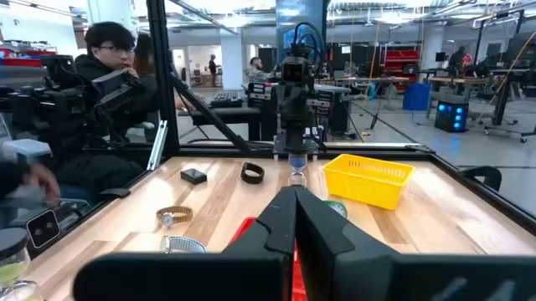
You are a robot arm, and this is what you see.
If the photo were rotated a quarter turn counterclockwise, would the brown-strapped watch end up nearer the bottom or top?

bottom

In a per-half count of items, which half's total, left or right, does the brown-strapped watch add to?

left

